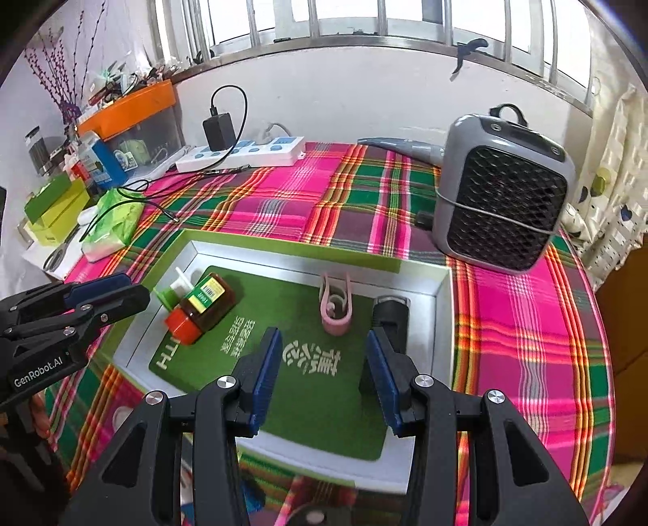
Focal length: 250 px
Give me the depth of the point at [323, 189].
30.7cm.
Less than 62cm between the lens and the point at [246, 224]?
Yes.
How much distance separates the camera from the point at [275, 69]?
40.4cm.
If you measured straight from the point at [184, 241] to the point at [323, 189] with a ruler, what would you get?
18.0cm.
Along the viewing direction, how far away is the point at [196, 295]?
16.5cm.
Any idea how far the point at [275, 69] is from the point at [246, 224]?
41.2cm.
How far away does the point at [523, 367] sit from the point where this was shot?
13.4cm.
